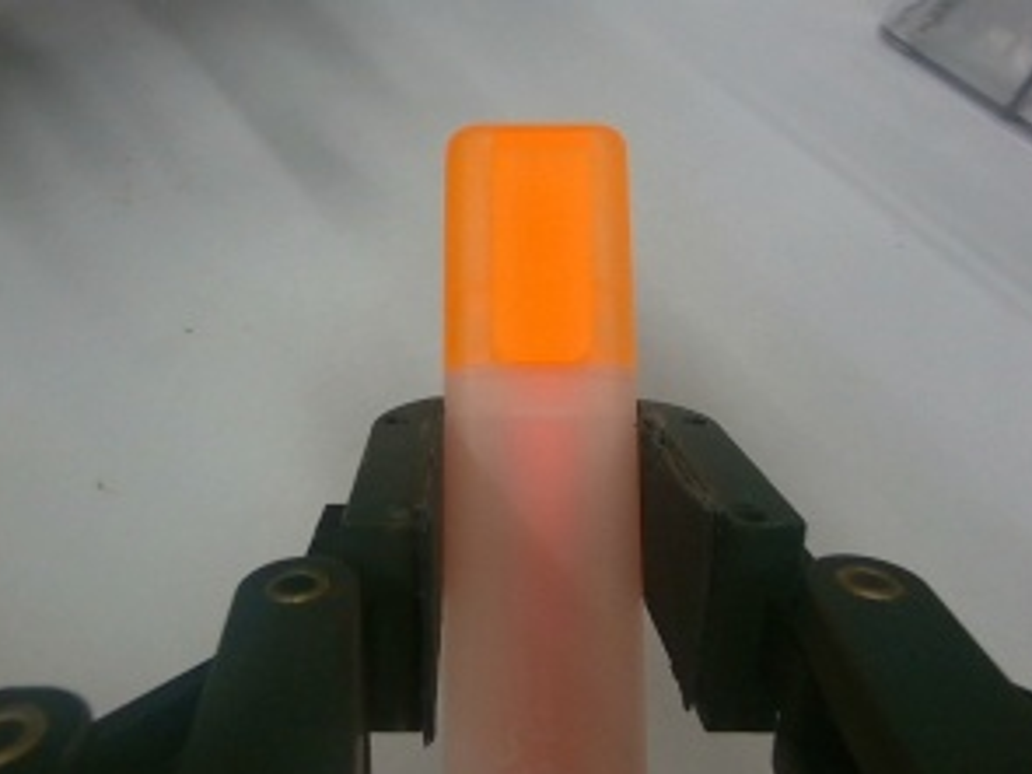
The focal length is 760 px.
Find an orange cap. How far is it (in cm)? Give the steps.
Location: (540, 309)
Edges: (535, 126), (540, 361)
Apparent span = √((540 - 535)² + (361 - 126)²) = 235 px
True span ≈ 3.0 cm
Depth = focal length × true span / apparent span = 760 × 3.0 / 235 = 9.7 cm
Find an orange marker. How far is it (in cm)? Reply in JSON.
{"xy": [543, 733], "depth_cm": 8.4}
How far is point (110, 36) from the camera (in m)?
0.232
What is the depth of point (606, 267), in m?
0.094
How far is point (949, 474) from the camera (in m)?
0.153
